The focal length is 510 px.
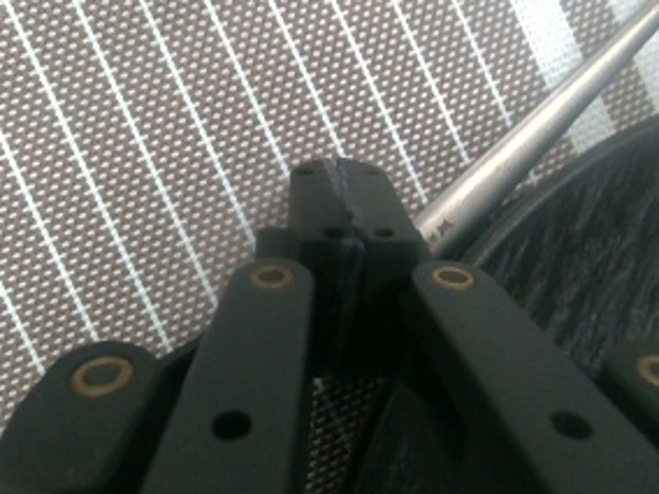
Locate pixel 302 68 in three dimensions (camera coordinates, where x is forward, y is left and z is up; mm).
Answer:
(110, 6, 39)

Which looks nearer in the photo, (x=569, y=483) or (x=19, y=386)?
(x=569, y=483)

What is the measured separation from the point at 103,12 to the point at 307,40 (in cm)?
4.4

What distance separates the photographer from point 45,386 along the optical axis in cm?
5.9

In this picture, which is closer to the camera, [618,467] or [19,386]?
[618,467]

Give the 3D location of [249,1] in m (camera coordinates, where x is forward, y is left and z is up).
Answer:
(0.109, 0.018, 0.053)

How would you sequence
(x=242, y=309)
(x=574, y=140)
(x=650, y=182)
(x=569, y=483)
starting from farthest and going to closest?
1. (x=574, y=140)
2. (x=650, y=182)
3. (x=242, y=309)
4. (x=569, y=483)

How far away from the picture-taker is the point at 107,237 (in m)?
0.102

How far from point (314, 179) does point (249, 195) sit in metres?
0.015

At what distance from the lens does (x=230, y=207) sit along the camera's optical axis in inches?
4.19

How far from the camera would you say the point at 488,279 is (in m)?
0.080

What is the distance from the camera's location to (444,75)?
0.115 m

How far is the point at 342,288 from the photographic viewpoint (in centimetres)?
8.5

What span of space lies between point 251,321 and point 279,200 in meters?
0.044

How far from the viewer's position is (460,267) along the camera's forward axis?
8.3 cm

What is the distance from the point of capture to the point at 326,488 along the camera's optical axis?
106 millimetres

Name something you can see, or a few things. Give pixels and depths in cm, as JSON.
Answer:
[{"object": "plate", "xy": [655, 240], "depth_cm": 10.2}]
